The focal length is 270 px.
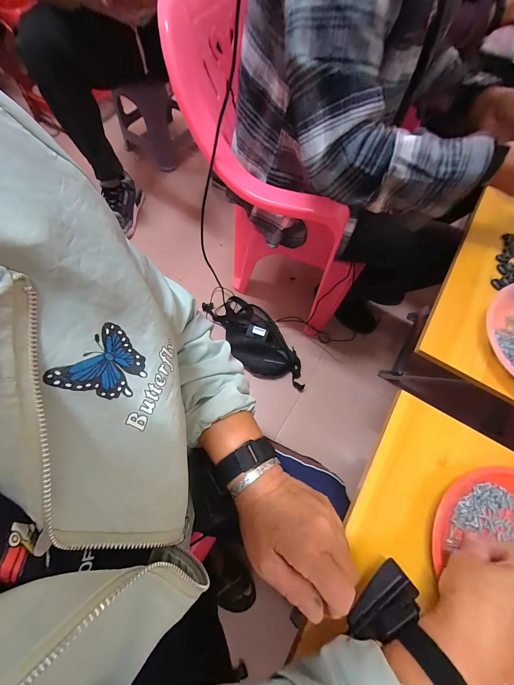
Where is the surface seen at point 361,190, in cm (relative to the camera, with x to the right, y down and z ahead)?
(14.9, -21.5, 37.7)

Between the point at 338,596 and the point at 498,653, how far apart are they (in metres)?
0.14

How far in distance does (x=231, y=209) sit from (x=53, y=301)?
1.17 m

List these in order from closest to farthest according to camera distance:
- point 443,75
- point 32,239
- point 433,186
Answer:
point 32,239 → point 433,186 → point 443,75

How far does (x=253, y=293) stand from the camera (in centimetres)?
108.2

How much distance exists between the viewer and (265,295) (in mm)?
1088

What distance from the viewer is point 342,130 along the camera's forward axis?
0.33 metres

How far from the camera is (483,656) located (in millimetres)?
204

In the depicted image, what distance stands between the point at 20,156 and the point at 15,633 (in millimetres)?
215

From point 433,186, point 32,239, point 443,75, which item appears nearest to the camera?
point 32,239

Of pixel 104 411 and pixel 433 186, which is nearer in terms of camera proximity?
pixel 104 411

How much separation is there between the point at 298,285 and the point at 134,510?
0.97 metres

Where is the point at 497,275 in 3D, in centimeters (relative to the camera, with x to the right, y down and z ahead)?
(40.6, -11.3, 44.9)

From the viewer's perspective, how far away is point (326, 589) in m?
0.20

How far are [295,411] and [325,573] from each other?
0.67 m

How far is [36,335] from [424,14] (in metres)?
0.58

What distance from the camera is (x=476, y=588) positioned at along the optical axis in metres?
0.23

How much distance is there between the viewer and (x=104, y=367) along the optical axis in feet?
0.55

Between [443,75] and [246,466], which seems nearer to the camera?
[246,466]

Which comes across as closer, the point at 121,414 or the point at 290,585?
the point at 121,414

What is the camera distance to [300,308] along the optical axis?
3.570 ft

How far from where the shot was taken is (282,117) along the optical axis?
45.2 cm

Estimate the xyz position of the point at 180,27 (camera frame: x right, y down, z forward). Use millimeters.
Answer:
(-139, -573, 483)
